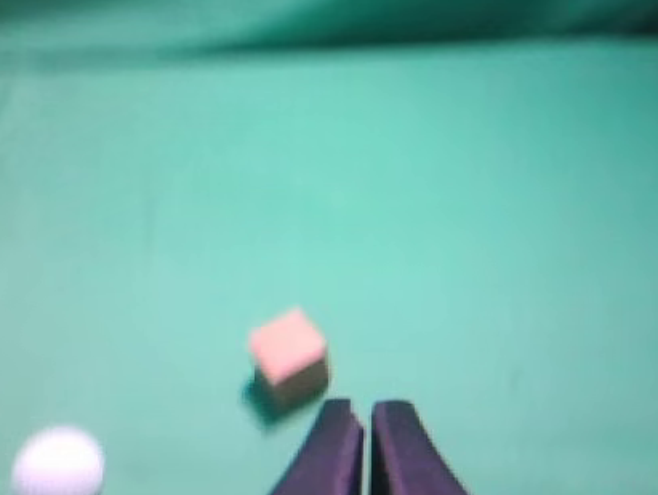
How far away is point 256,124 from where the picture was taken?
580 mm

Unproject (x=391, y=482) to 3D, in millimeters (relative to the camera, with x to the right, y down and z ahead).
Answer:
(7, 27, 91)

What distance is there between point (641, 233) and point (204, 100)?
33.4 centimetres

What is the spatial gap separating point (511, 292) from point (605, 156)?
137mm

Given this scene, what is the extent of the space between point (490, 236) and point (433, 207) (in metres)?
0.044

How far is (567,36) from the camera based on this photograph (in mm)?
639

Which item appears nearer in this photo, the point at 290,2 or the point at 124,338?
the point at 124,338

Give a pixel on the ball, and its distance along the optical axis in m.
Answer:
(60,474), 0.357 m

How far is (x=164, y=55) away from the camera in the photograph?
25.66 inches

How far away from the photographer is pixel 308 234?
0.496 m

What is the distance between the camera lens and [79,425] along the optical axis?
0.413 meters

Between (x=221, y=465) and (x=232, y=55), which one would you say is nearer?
(x=221, y=465)

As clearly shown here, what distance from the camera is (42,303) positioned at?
47.5 centimetres

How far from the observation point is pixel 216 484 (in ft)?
1.259

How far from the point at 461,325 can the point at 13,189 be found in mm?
322

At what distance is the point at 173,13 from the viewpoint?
25.32 inches

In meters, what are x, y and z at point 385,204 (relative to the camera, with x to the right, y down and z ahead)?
(0.036, -0.028, 0.508)

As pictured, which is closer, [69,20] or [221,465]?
[221,465]
